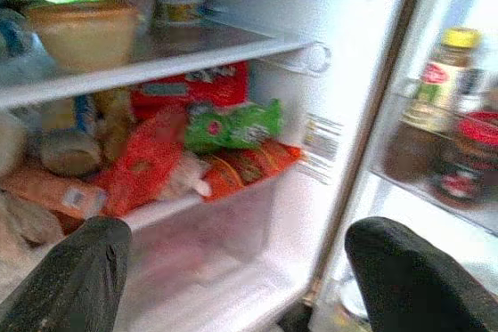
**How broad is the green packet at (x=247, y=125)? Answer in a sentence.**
The real width of the green packet at (x=247, y=125) is roughly 6.0 cm.

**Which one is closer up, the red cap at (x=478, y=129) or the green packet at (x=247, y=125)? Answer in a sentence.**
Comparing how far the red cap at (x=478, y=129) and the green packet at (x=247, y=125) are from the camera, the nearer is the red cap.

